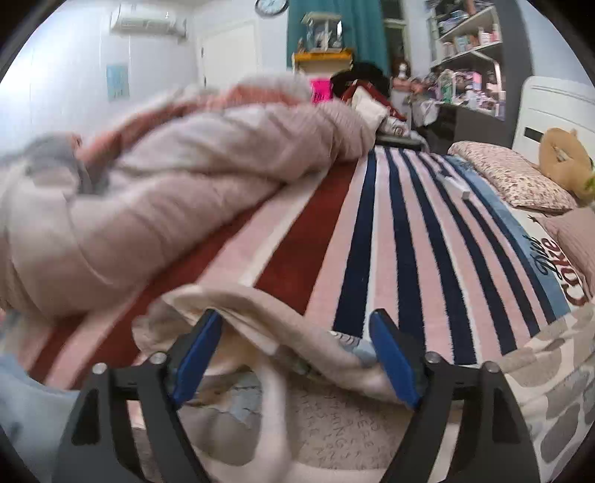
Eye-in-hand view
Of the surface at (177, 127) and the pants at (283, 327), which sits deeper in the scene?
I'd go with the surface at (177, 127).
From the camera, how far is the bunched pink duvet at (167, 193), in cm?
Around 29.5 centimetres.
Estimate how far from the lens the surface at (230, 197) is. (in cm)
38.9 centimetres or so.
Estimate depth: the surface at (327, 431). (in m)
That's 0.130 metres.
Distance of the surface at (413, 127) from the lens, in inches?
The depth is 69.4 inches.
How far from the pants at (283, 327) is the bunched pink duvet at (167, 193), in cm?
That's roughly 28.2 centimetres.
